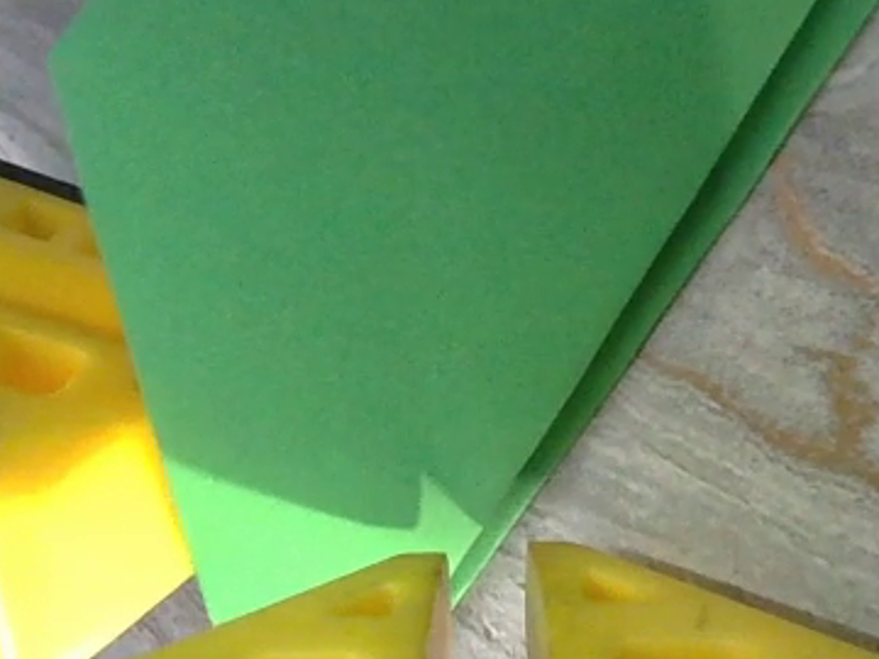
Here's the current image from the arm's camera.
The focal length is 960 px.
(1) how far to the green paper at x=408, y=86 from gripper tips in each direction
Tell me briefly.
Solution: You'd move 0.8 cm to the left, 4.6 cm up and 1.8 cm forward.
